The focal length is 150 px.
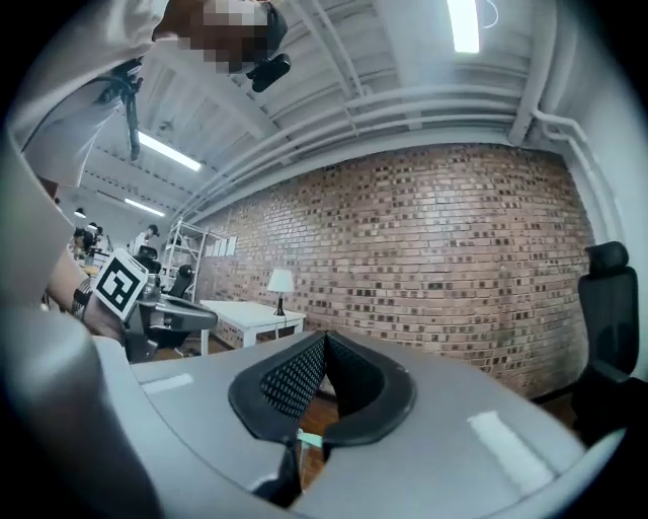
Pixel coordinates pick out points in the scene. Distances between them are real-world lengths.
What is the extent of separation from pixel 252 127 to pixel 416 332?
2.569m

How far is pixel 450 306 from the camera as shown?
85.8 cm

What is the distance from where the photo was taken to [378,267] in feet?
3.763

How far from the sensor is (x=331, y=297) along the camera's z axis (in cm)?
125.9

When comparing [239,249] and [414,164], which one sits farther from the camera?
[239,249]

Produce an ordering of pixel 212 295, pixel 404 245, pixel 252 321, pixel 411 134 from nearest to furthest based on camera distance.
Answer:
pixel 252 321 → pixel 404 245 → pixel 411 134 → pixel 212 295

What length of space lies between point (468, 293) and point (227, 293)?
8.684 ft

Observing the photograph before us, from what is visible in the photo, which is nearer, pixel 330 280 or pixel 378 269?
pixel 378 269

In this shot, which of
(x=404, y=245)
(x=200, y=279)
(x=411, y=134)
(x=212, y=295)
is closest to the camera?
(x=404, y=245)

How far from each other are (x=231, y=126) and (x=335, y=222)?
2035 millimetres

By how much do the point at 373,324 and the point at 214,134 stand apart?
310.9 centimetres

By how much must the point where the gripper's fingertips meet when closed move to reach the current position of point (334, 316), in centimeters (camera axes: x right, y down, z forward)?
(7.4, 43.2, 110.2)

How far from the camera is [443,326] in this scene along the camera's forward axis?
846 mm

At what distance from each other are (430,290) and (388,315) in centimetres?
35.2

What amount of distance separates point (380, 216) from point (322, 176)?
84.9 centimetres

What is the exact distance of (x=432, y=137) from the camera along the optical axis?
113.0cm

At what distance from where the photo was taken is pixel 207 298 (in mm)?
2212

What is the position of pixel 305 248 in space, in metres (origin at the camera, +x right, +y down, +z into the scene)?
(-0.207, -0.084, 1.492)

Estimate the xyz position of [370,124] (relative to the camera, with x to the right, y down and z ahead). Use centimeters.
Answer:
(45.0, -137.3, 126.1)

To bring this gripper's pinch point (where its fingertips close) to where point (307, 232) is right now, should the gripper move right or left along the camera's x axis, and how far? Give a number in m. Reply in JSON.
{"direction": "left", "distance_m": 0.185}

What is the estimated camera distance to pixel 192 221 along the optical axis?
11.631 feet

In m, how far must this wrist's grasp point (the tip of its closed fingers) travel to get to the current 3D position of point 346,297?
1.143

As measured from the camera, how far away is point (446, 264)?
929 mm

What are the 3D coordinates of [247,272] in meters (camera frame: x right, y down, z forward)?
(-0.997, 0.187, 1.817)

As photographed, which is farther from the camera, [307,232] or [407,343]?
[307,232]

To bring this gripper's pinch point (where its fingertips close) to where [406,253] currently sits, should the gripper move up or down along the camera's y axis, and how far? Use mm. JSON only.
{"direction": "up", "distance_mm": 79}

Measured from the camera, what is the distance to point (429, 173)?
1097mm
